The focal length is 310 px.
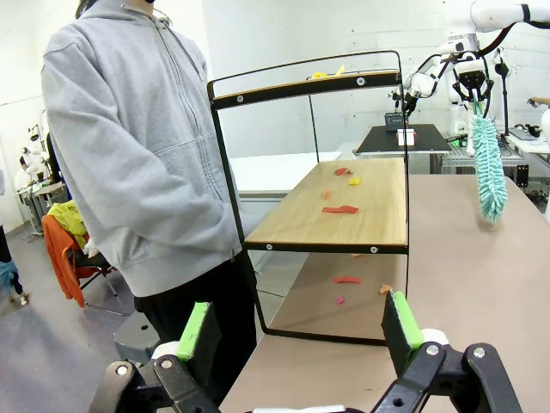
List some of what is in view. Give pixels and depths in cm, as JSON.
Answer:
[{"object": "shelf", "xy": [344, 212], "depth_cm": 42.4}]

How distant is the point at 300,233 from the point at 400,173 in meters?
0.278

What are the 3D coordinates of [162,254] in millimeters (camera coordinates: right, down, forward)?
(-185, 70, 487)

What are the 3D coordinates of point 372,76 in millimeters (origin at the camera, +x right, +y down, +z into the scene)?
(90, -125, 261)

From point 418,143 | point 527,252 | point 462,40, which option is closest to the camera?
point 527,252

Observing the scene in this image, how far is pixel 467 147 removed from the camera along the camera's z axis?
1781 millimetres

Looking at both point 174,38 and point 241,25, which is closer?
point 174,38

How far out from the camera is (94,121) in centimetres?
37.9

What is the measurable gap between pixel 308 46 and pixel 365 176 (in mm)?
3338

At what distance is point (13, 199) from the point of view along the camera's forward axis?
380.9 cm

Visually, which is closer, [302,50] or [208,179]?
[208,179]

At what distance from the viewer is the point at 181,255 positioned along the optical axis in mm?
508

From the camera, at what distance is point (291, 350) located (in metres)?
0.407

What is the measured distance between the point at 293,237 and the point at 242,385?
0.205m

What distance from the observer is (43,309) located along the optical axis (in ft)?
6.315

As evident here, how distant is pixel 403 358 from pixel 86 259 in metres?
2.327

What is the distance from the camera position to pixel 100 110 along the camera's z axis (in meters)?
0.387

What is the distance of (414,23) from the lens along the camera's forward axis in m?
2.809
